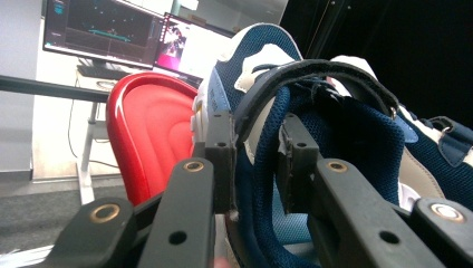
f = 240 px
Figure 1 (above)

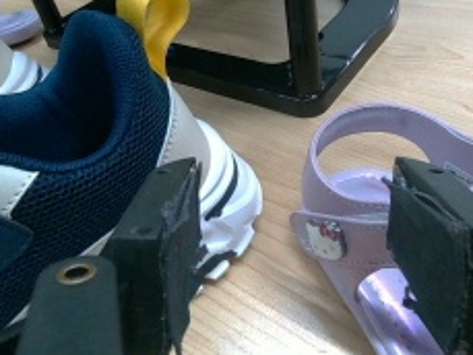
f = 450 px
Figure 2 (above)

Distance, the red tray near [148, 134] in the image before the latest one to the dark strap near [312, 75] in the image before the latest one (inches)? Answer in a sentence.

They're about 7.3 inches apart.

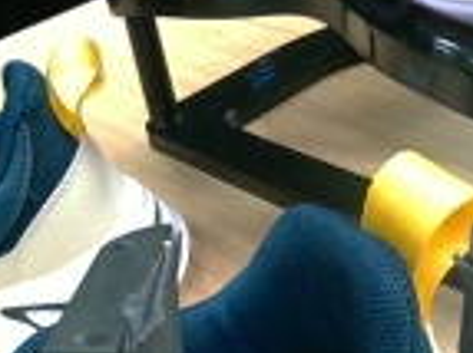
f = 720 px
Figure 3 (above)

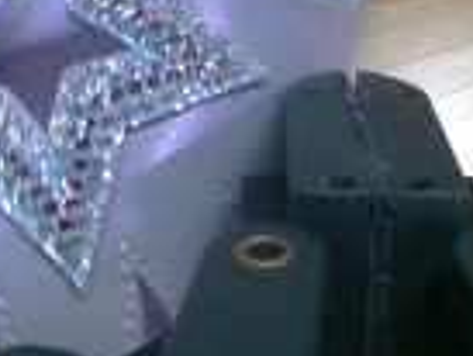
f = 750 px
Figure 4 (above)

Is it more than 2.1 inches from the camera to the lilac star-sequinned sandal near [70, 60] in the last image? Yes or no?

Yes

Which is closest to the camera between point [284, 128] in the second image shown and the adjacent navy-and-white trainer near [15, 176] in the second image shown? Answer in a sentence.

The adjacent navy-and-white trainer near [15, 176] in the second image shown is closer.

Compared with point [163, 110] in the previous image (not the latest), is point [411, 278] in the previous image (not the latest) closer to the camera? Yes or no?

Yes

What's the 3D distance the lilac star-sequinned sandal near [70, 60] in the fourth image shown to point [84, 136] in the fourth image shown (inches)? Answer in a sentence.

My estimate is 0.4 inches.

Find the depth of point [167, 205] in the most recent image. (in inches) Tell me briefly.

3.8 inches or so.

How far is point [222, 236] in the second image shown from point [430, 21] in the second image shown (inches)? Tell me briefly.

Estimated: 9.5 inches.

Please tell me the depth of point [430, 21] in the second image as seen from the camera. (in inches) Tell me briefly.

Approximately 12.5 inches.

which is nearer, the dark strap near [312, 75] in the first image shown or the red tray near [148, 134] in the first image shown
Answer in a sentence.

The closer one is the dark strap.

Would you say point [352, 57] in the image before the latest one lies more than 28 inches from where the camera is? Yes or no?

No

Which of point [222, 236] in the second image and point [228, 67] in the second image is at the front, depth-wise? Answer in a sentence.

I'd say point [222, 236] in the second image.

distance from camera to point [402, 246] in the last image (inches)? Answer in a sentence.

It's roughly 3.2 inches from the lens.

